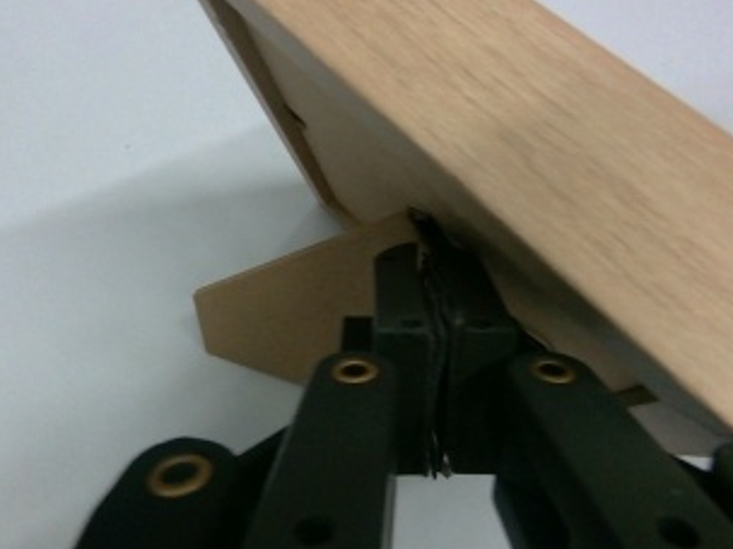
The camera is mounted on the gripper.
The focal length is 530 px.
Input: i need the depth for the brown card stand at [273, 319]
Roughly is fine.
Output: Close to 15 centimeters.
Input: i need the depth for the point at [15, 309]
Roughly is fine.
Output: Close to 16 centimeters.
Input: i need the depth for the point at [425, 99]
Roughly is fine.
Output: Close to 6 centimeters.
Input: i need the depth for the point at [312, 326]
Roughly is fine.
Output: Close to 14 centimeters.
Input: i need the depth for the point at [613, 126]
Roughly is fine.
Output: Close to 6 centimeters.
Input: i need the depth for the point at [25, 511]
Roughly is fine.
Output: Close to 13 centimeters.
